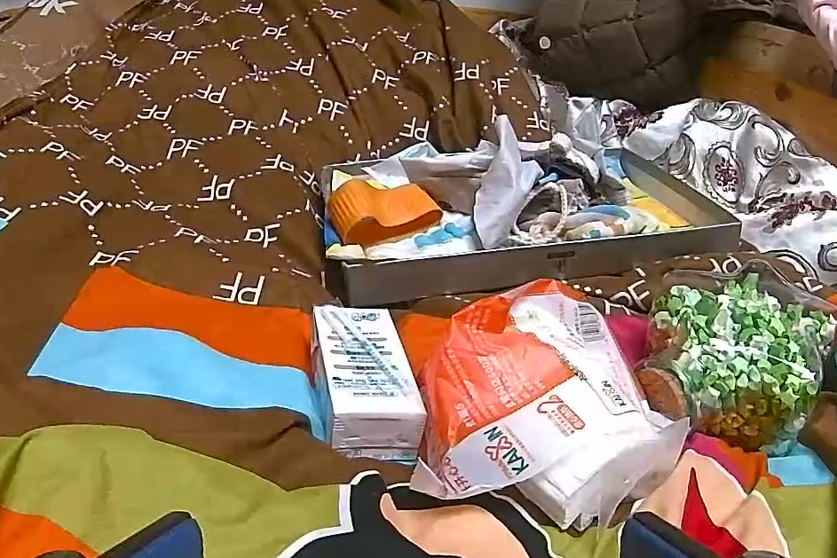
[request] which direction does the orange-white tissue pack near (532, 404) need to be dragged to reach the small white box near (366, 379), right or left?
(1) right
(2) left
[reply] 2
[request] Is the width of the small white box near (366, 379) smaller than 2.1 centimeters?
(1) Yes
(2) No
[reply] 2
